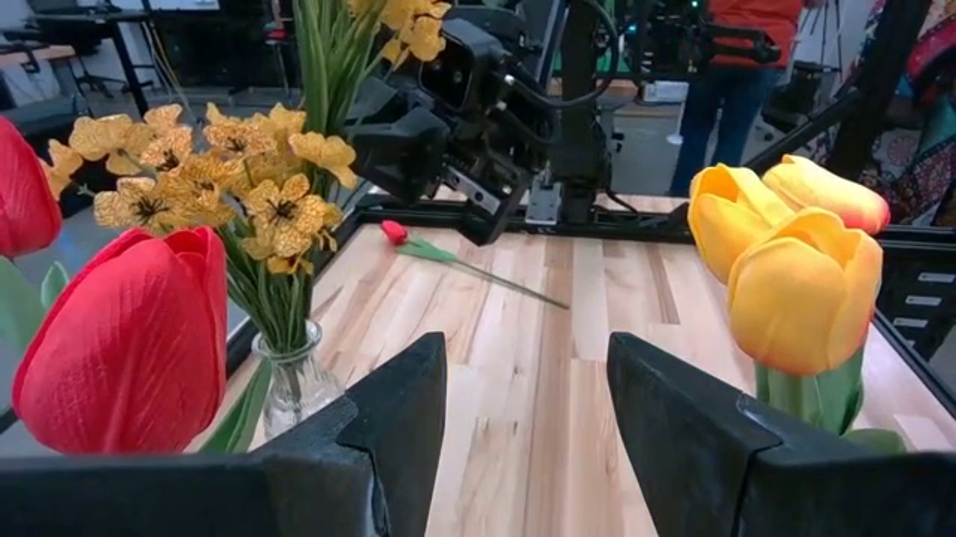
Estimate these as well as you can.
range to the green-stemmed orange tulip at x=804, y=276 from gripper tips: 62 millimetres
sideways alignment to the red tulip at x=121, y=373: 71 millimetres left
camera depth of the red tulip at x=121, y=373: 80 millimetres
